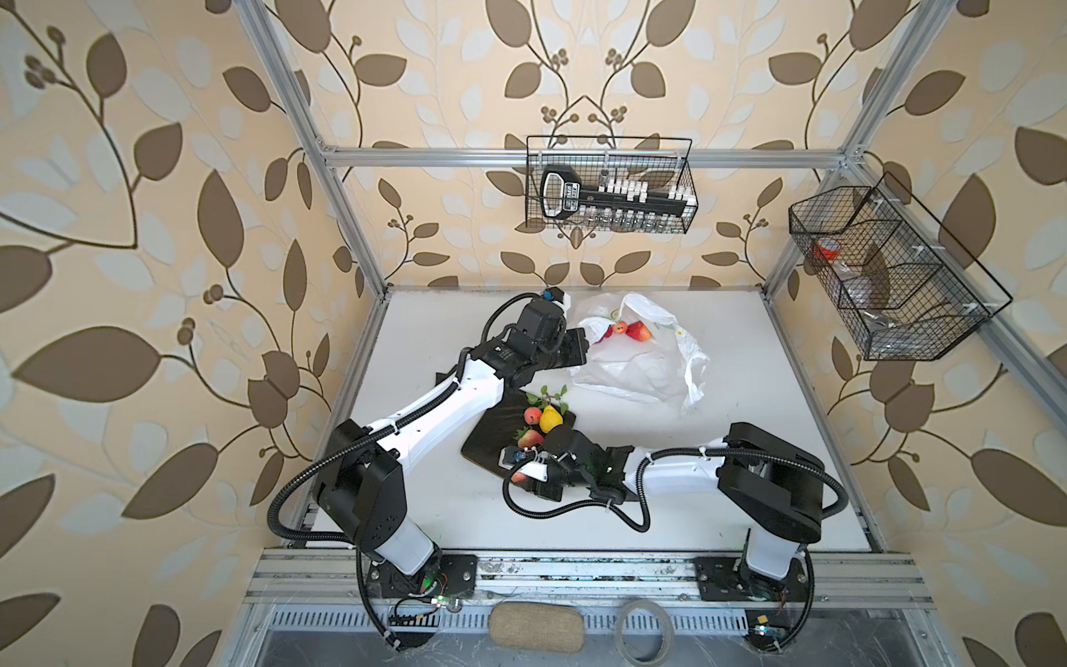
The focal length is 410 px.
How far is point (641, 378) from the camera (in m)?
1.02
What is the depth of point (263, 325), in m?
0.79
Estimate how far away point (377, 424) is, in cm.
47.4
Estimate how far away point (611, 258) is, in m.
1.18
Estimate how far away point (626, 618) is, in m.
0.71
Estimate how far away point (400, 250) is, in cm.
117.7
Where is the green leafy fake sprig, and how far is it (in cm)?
(543, 400), 96.7 cm
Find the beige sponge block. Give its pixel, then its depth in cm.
(537, 621), 68.1 cm
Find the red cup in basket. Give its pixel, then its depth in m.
(827, 248), 0.893 m
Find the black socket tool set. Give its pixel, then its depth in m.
(623, 202), 0.847 m
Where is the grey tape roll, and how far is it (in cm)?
(619, 620), 70.7 cm
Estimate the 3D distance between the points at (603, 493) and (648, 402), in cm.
27.9
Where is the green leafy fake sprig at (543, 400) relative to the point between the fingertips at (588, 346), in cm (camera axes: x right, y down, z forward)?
-9.2, 13.4, 14.9
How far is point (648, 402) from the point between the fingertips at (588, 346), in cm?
19.1
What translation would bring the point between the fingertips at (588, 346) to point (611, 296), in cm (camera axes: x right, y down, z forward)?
7.1, -11.3, 17.1
